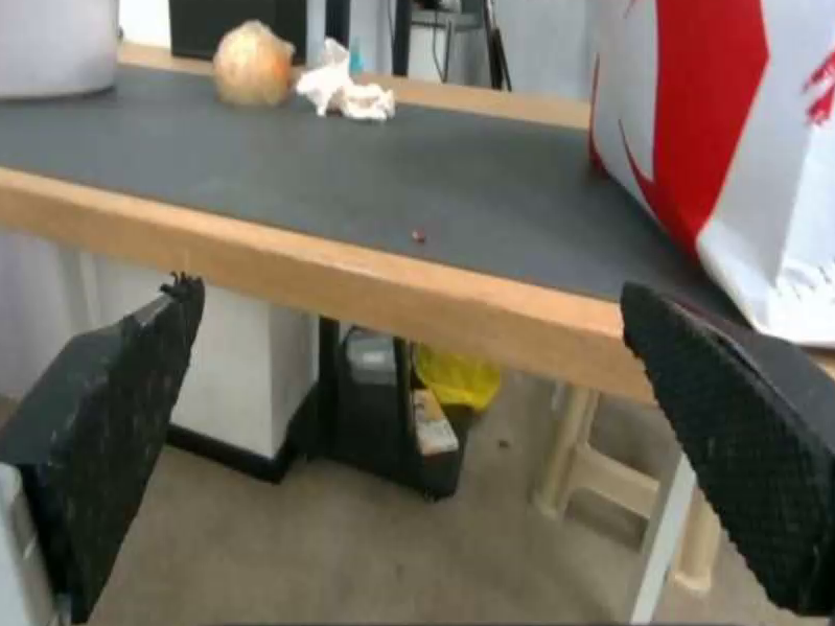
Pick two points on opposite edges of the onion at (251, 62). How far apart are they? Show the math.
Physical size ≈ 8.2 cm
Edges: (213, 62), (290, 62)
Size in pixels = 290 − 213 = 77 px
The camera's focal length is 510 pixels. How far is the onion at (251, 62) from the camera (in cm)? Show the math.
Distance from the camera = focal length × physical size ÷ size in pixels = 510 × 8.2 ÷ 77 = 54.3 cm
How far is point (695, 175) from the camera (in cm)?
24.0
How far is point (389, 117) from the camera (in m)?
0.56
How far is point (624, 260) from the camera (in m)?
0.28
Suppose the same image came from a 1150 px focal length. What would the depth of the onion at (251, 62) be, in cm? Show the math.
Distance from the camera = focal length × physical size ÷ size in pixels = 1150 × 8.2 ÷ 77 = 122.5 cm
